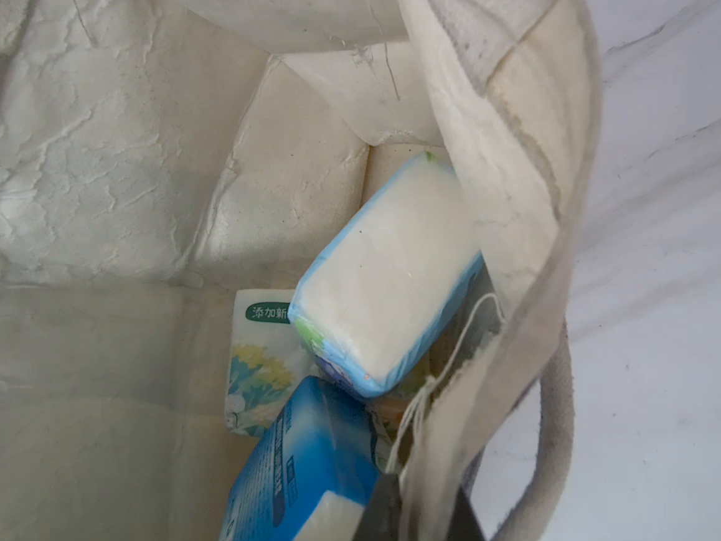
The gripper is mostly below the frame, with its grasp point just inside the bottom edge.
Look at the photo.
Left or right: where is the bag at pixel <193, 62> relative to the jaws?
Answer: Left, that's it.
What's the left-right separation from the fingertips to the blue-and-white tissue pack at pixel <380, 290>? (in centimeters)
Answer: Close to 1.5 cm to the left.
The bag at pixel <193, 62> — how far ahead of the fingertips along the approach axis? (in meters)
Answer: Approx. 0.154 m.
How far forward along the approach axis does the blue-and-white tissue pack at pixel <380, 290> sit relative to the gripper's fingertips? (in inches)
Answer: The blue-and-white tissue pack at pixel <380, 290>: 3.4 in.
